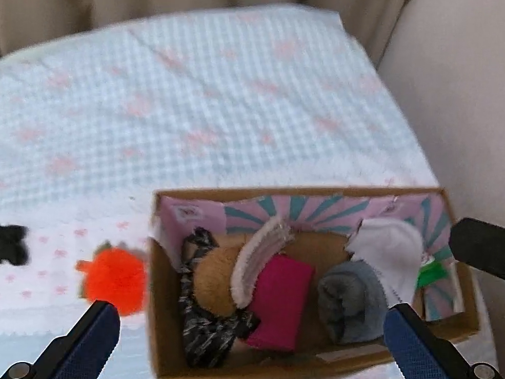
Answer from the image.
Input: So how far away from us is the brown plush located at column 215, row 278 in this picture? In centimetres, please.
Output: ~31.2 cm.
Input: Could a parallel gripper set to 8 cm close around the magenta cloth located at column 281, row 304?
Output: Yes.
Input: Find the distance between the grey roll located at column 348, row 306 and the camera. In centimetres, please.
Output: ~30.4 cm.
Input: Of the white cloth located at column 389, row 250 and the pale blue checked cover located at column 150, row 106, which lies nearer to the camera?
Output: The white cloth.
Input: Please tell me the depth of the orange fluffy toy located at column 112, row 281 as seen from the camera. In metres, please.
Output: ~0.317 m.
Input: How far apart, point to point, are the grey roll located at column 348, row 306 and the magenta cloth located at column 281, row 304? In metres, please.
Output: ~0.069 m.
